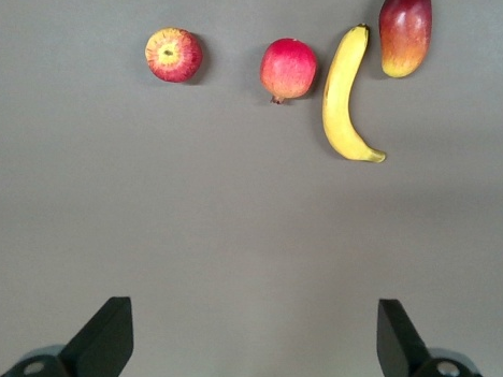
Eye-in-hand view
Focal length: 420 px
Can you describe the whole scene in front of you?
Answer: Several pieces of fruit lie on a plain grey surface near the top of my view: a red and yellow apple, a pomegranate, a banana and a red and yellow mango. The two dark fingers of my gripper show at the bottom corners, and the space between them is empty.
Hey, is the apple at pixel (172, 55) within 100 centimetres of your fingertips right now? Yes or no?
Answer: yes
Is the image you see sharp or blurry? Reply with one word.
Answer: Sharp
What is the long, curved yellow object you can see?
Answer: A banana
